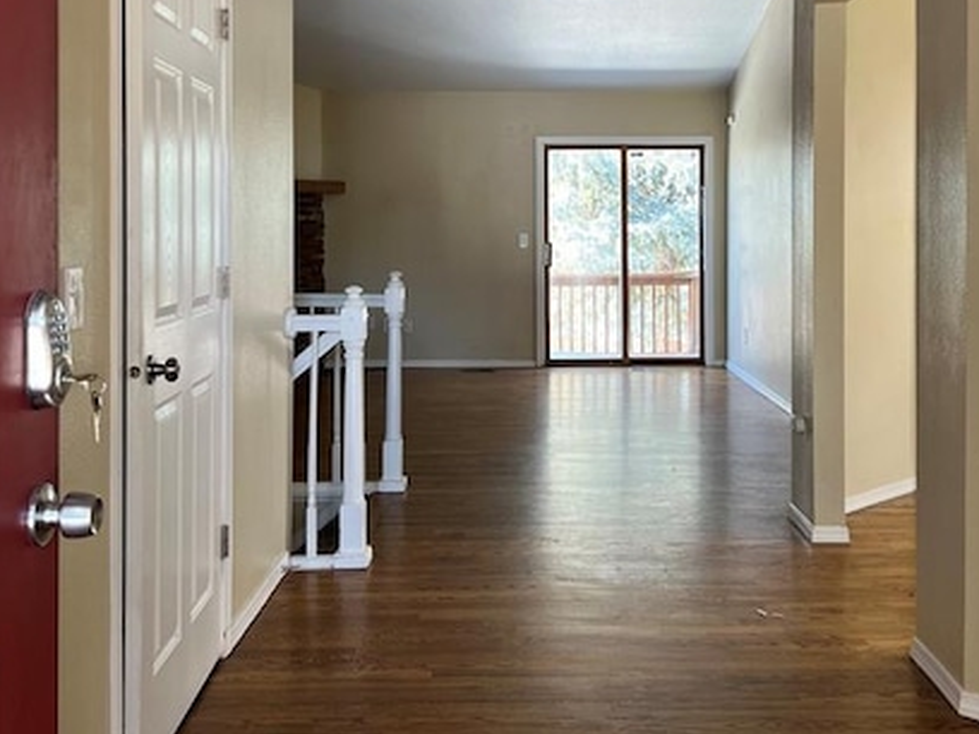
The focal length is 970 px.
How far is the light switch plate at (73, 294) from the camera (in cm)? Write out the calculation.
Opposite edges: (73, 266), (73, 330)
Actual size: about 11.7 cm
Size in the image = 330 - 266 = 64 px
Distance = focal length * actual size / size in the image = 970 * 11.7 / 64 = 177.3 cm
